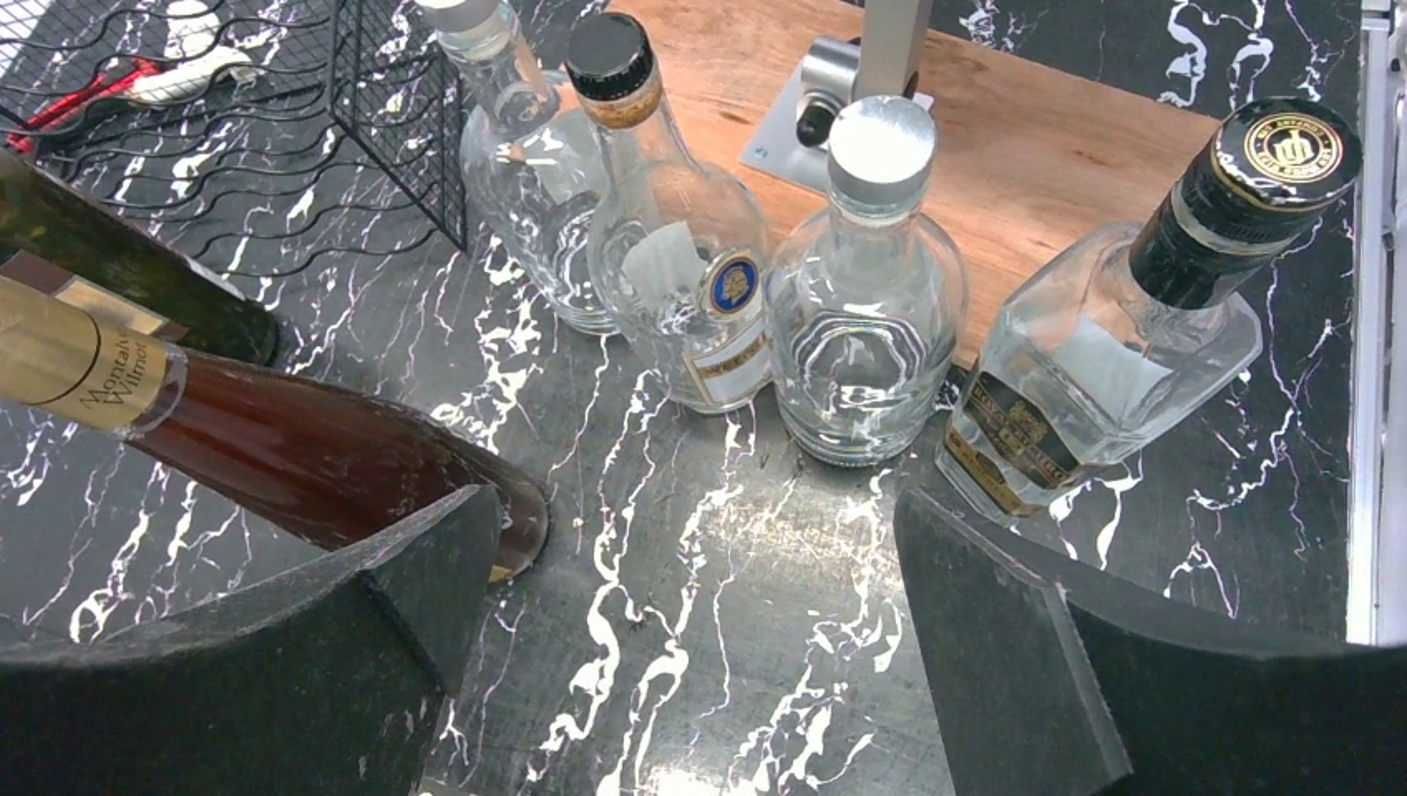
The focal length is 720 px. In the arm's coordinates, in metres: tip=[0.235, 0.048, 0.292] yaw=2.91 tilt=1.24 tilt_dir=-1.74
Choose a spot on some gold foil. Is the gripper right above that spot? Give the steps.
Gold foil: pixel (80, 365)
Where the gripper would land: (779, 610)
Error right in the image ≈ -0.161 m
Error up in the image ≈ 0.041 m
Image right, in the arm's axes = (cos(yaw), sin(yaw)) = (cos(2.91), sin(2.91)) = (-0.973, 0.230)
Image up, in the arm's axes = (-sin(yaw), cos(yaw)) = (-0.230, -0.973)
Move = error right × image right + error up × image up = -0.161 × (-0.973, 0.230) + 0.041 × (-0.230, -0.973) = (0.147, -0.077) m
New position = tip + move = (0.235, 0.048) + (0.147, -0.077) = (0.382, -0.029) m
Length of the move = √(0.147² + (-0.077)²) = 0.166 m
Lined up (within 0.02 m)? 0.166 ≥ 0.02, so no
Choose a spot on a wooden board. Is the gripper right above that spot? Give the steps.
Wooden board: pixel (1067, 153)
Where the gripper would land: (779, 610)
Error right in the image ≈ 0.200 m
Error up in the image ≈ 0.278 m
Image right, in the arm's axes = (cos(yaw), sin(yaw)) = (cos(2.91), sin(2.91)) = (-0.973, 0.230)
Image up, in the arm's axes = (-sin(yaw), cos(yaw)) = (-0.230, -0.973)
Move = error right × image right + error up × image up = 0.200 × (-0.973, 0.230) + 0.278 × (-0.230, -0.973) = (-0.259, -0.224) m
New position = tip + move = (0.235, 0.048) + (-0.259, -0.224) = (-0.024, -0.176) m
Length of the move = √((-0.259)² + (-0.224)²) = 0.342 m
Lined up (within 0.02 m)? 0.342 ≥ 0.02, so no
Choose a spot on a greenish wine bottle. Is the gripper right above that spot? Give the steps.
Greenish wine bottle: pixel (75, 252)
Where the gripper would land: (779, 610)
Error right in the image ≈ -0.357 m
Error up in the image ≈ 0.179 m
Image right, in the arm's axes = (cos(yaw), sin(yaw)) = (cos(2.91), sin(2.91)) = (-0.973, 0.230)
Image up, in the arm's axes = (-sin(yaw), cos(yaw)) = (-0.230, -0.973)
Move = error right × image right + error up × image up = -0.357 × (-0.973, 0.230) + 0.179 × (-0.230, -0.973) = (0.306, -0.256) m
New position = tip + move = (0.235, 0.048) + (0.306, -0.256) = (0.541, -0.208) m
Length of the move = √(0.306² + (-0.256)²) = 0.399 m
Lined up (within 0.02 m)? 0.399 ≥ 0.02, so no
